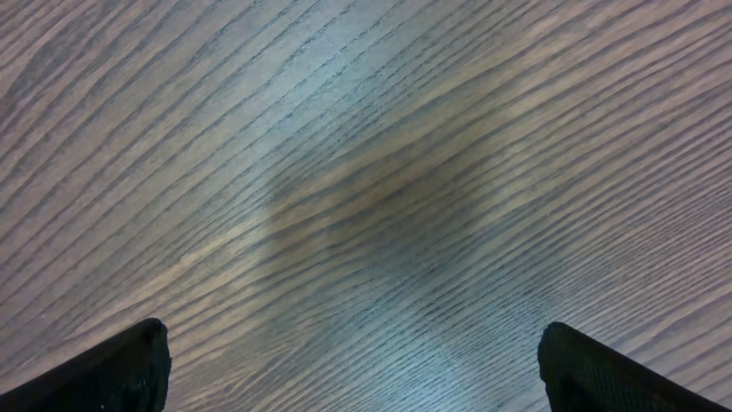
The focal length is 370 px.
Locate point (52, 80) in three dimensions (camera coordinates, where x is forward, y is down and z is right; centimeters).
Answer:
(17.5, -5.9, -14.8)

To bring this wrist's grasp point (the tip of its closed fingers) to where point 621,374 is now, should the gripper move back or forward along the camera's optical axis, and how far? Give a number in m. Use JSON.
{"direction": "back", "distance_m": 0.027}

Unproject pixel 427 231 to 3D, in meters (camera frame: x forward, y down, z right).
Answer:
(0.185, 0.013, 0.032)

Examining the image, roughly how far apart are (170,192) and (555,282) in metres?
0.200

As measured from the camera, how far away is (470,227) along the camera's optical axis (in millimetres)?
184

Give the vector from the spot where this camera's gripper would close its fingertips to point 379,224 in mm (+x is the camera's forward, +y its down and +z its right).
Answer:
(90, -25, 8)

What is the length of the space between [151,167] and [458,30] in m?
0.160

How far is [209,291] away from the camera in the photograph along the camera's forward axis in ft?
0.641

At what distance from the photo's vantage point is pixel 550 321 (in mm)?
194

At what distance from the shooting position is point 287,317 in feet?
0.647

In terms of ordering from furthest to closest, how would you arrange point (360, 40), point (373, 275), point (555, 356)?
1. point (373, 275)
2. point (360, 40)
3. point (555, 356)

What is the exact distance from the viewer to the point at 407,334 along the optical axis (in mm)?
197

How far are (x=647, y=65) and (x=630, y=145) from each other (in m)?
0.036

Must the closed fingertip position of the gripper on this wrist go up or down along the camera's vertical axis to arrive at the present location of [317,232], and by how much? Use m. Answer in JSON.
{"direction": "up", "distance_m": 0.021}

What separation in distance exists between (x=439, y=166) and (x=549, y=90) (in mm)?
60

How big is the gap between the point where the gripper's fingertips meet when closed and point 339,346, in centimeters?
11.3

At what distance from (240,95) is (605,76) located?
16.8 centimetres

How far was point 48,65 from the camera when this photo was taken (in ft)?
0.571

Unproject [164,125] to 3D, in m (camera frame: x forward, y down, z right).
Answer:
(0.178, -0.038, -0.096)

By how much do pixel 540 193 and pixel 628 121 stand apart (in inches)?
2.00

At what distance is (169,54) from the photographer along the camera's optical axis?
0.562 feet

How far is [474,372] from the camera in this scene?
201 millimetres

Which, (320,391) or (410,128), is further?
(320,391)

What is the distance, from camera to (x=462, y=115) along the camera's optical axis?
0.173 m

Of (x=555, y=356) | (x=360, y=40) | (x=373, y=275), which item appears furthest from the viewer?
(x=373, y=275)

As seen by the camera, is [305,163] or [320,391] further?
[320,391]
